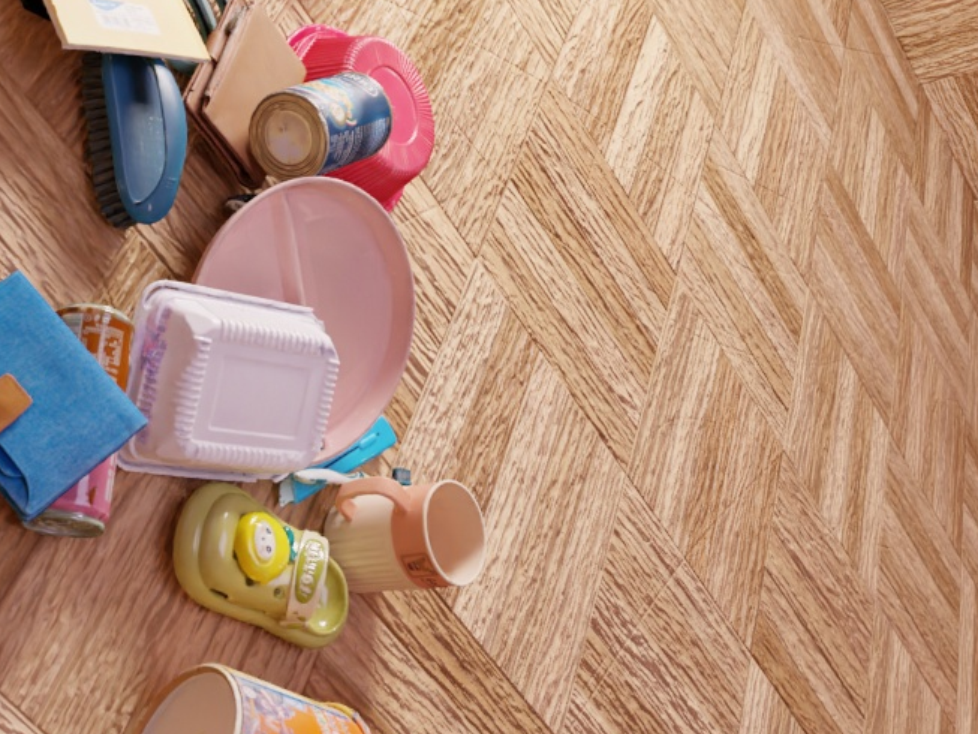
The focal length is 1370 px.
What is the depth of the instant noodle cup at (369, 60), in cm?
124.4
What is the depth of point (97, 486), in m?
0.879
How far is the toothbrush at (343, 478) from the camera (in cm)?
113.0
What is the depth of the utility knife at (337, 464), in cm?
113.3
